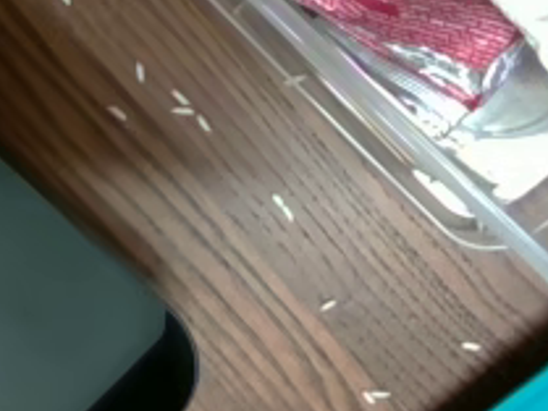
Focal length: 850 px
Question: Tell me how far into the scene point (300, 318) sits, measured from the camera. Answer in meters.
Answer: 0.299

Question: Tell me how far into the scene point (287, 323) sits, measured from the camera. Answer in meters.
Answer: 0.299

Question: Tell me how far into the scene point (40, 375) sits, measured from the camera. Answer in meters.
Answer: 0.292

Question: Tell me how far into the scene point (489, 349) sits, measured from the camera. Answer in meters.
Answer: 0.309

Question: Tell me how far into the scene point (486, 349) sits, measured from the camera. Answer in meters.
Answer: 0.309

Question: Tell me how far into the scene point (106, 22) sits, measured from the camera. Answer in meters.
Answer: 0.268

